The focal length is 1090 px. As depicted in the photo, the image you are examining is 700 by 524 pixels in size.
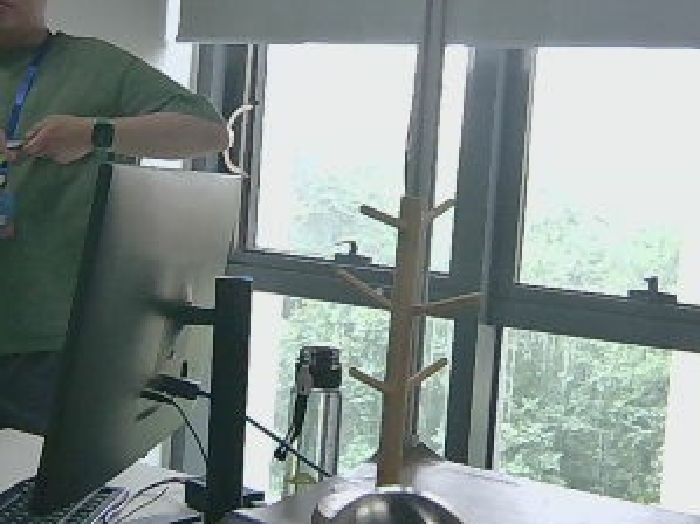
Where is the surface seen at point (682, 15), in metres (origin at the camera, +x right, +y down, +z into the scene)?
(0.716, -0.532, 2.331)

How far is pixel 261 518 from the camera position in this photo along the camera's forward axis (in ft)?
3.72

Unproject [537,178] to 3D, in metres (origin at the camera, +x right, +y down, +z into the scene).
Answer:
(0.474, -0.211, 2.762)

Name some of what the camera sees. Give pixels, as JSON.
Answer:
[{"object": "green shirt", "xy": [71, 237]}]

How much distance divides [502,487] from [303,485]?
243 mm

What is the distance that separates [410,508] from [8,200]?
6.101 ft

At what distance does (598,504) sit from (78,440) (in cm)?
63.9

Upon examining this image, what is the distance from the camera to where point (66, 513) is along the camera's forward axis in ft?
4.42

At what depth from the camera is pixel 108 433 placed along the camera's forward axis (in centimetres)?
107.3

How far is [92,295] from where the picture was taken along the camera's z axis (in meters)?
0.96

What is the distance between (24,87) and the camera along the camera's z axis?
196.9 cm

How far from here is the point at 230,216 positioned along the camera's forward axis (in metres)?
1.38

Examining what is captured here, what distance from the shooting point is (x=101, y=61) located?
2.02 m

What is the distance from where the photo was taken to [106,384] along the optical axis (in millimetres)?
1036
